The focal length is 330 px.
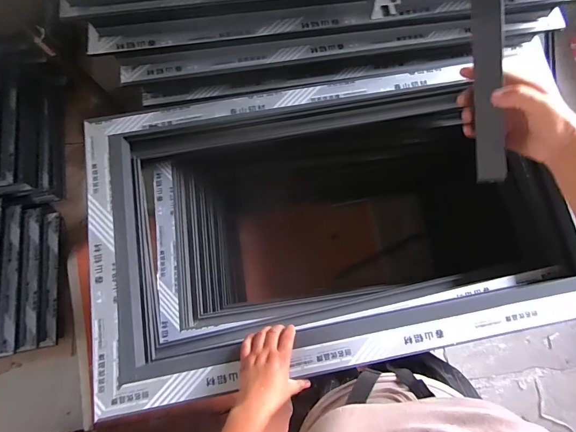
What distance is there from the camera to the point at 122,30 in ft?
2.074

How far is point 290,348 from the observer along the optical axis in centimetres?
55.2

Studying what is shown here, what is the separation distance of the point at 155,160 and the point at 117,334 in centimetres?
40.7

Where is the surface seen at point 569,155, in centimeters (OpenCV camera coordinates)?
(33.1, -7.1, 35.7)

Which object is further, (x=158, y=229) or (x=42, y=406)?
(x=42, y=406)

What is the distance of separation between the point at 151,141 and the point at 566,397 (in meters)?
1.794

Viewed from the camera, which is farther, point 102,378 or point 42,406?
point 42,406

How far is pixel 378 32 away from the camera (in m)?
0.686

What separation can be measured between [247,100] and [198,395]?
0.548 meters

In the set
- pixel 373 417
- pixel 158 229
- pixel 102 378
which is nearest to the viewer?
pixel 373 417

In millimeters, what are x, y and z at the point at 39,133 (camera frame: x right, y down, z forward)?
(-996, -335, 1393)

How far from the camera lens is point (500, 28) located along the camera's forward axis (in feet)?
1.148

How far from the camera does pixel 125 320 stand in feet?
1.962

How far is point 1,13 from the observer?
1.223 m

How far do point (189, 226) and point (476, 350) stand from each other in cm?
128.2

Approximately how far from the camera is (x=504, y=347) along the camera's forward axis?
132.6 cm

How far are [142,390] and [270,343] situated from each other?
0.228 m

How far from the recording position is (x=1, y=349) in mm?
1206

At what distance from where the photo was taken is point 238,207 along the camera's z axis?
1.459 meters

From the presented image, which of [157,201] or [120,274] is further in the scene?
[157,201]

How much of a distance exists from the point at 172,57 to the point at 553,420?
6.052ft

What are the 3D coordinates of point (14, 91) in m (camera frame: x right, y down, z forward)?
(-1.019, -0.467, 1.299)

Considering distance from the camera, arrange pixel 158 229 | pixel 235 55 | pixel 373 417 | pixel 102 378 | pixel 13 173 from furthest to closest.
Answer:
1. pixel 13 173
2. pixel 158 229
3. pixel 235 55
4. pixel 102 378
5. pixel 373 417
